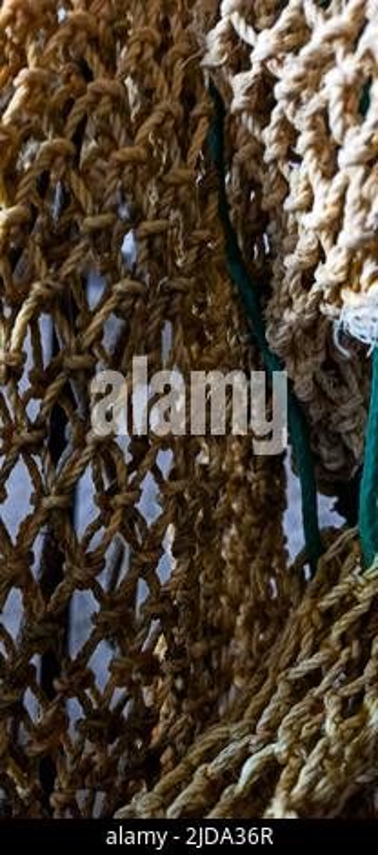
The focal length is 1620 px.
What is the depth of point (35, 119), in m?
1.083
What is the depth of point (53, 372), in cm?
110.8
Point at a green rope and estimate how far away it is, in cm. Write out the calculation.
Pixel: (264, 346)
Opposite edges: (213, 84), (315, 568)
Apparent size = sqrt((315 - 213)^2 + (568 - 84)^2) = 495 px
True size ≈ 36.0 cm
Depth = focal length * true size / apparent size = 1620 * 36.0 / 495 = 117.8 cm
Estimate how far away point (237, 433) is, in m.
1.219
